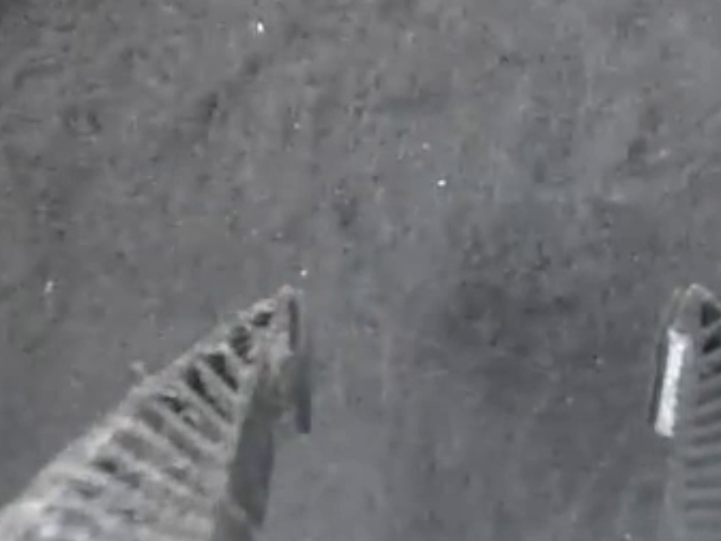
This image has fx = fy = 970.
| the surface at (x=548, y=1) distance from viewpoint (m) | 0.146 |
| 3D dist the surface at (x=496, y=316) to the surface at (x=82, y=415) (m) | 0.067 |
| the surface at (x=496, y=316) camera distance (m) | 0.148 |
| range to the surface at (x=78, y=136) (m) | 0.158 |
